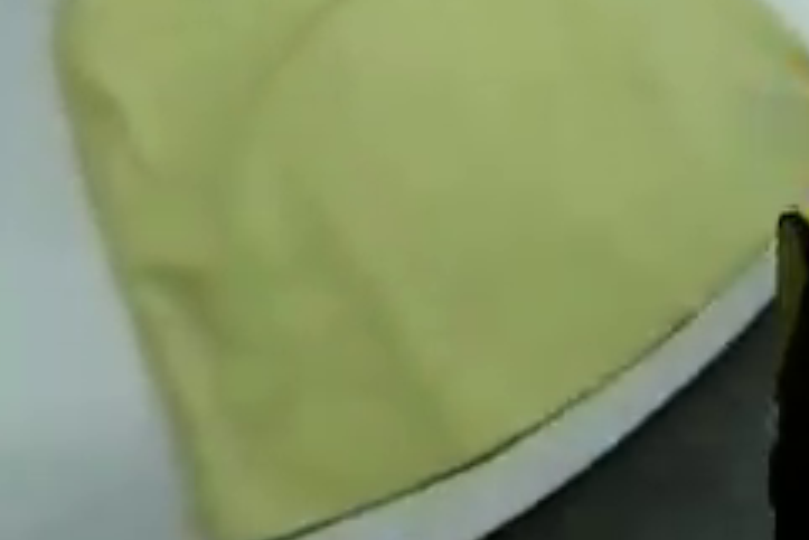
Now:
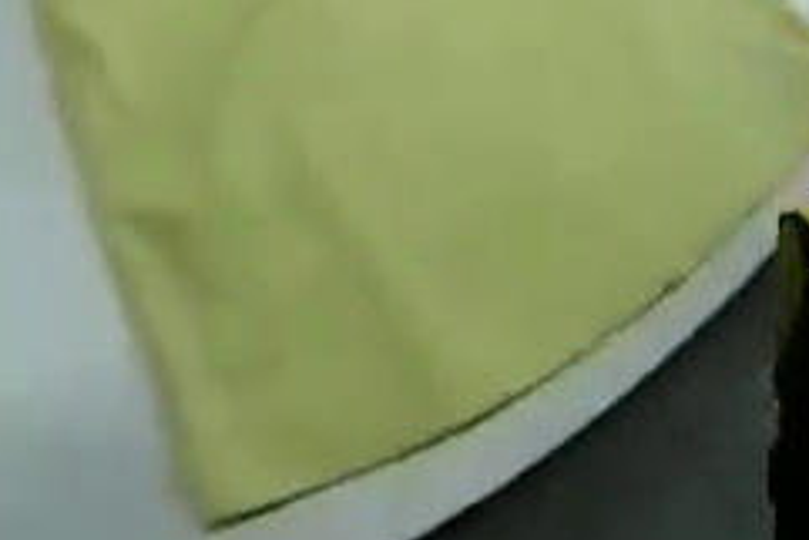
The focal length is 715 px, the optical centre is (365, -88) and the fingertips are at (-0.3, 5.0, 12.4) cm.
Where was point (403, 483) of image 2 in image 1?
[417, 514]
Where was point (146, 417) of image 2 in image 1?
[162, 459]
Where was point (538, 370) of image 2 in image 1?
[546, 408]
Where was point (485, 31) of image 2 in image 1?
[499, 76]
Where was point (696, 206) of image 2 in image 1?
[705, 244]
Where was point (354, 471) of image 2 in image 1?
[367, 504]
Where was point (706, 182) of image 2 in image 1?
[716, 221]
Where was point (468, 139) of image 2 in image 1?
[482, 184]
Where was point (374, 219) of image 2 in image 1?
[389, 265]
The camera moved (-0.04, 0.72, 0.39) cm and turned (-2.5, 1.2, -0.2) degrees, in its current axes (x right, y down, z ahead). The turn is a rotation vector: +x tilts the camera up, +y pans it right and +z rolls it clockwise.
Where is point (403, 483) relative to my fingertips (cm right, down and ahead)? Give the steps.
In image 1: (417, 514)
Lens distortion: too large to triangulate
Estimated depth ≈ 14.1 cm
Right of the camera ≈ 1.0 cm
Down from the camera ≈ 14.8 cm
Offset = (right, down, depth) - fingertips = (1.0, 14.8, 14.1) - (-0.3, 5.0, 12.4) = (1.3, 9.8, 1.7) cm
Would the fingertips close on that exact spot? no
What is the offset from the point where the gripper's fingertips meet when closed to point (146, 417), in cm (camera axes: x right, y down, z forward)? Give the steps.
In image 1: (162, 459)
Lens distortion: too large to triangulate
Estimated depth ≈ 14.0 cm
Right of the camera ≈ -5.5 cm
Down from the camera ≈ 12.7 cm
Offset = (right, down, depth) - fingertips = (-5.5, 12.7, 14.0) - (-0.3, 5.0, 12.4) = (-5.2, 7.7, 1.6) cm
Would the fingertips close on that exact spot? no
